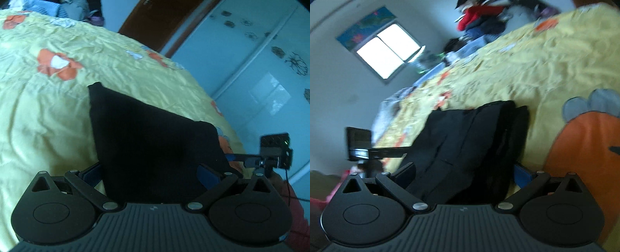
The z-distance from the camera to the brown door at (155, 21) is 199.5 cm.
Looking through the camera, point (171, 23) is about 210.7 cm away.
Between the brown door at (155, 21) and point (214, 110), the distance is 232.2 cm.
Along the camera's viewing axis, point (81, 29) is 34.3 cm out.
In this photo, of point (268, 126) and point (76, 51), the more distant one is point (268, 126).
From the camera's viewpoint, the closer of point (214, 110) and point (81, 107) is point (81, 107).
Relative to the camera, point (42, 92) sits at a depth of 14.4 cm.
